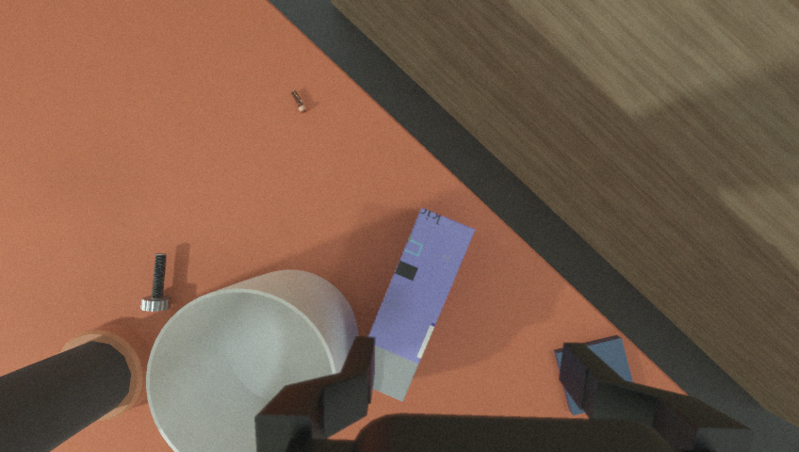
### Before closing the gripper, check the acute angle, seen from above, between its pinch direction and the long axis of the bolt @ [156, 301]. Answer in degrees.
85 deg

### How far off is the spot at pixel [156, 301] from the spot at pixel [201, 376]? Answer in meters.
0.086 metres

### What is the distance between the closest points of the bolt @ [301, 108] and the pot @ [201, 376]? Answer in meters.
0.153 metres

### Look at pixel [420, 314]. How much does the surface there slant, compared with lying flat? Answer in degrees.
0 deg

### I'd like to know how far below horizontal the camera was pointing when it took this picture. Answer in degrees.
87 deg

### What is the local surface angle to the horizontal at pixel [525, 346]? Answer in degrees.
0 deg

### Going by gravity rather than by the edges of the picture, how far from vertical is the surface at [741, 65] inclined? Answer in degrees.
0 deg

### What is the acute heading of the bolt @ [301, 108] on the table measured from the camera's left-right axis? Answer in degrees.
61 deg

